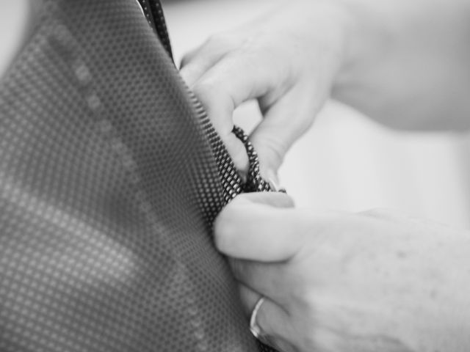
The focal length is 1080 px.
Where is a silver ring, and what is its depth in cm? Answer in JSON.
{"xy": [253, 320], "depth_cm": 47.6}
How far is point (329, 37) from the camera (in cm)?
64.2
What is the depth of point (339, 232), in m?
0.46
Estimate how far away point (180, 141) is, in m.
0.43
